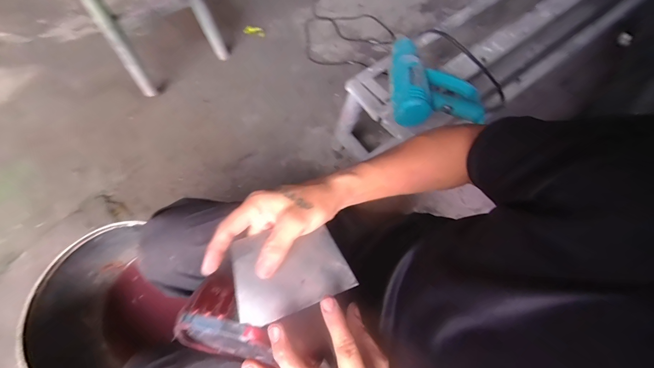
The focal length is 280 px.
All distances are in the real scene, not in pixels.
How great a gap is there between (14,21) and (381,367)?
206.6 centimetres

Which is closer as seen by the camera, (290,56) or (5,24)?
(290,56)

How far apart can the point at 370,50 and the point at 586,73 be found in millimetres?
716

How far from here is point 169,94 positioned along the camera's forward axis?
115.8 centimetres

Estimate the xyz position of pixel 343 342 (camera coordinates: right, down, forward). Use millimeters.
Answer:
(15, 145, 252)

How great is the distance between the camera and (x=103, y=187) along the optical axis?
1.03 meters

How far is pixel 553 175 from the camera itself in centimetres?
28.3

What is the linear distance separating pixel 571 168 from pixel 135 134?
4.439 feet

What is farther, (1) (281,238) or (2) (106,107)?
(2) (106,107)

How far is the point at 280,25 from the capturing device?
4.211 ft

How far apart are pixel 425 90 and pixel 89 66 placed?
56.38 inches

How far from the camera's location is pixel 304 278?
0.964 ft

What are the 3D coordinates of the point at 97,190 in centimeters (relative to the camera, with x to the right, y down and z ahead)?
(-85.0, 2.5, 102.4)

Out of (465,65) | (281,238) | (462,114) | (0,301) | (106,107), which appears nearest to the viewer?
(281,238)

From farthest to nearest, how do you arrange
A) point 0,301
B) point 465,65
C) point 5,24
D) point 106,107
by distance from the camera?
point 5,24 > point 106,107 > point 0,301 > point 465,65

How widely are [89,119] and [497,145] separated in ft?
4.79

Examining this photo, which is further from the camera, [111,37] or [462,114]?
[111,37]

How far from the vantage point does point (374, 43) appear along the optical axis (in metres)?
1.16

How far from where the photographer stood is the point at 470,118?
576 millimetres

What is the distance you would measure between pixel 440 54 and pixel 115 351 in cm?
136.6

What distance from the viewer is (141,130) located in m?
1.14

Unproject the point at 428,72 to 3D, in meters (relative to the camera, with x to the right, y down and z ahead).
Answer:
(0.216, -0.236, 0.588)

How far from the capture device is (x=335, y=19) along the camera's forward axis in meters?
1.24
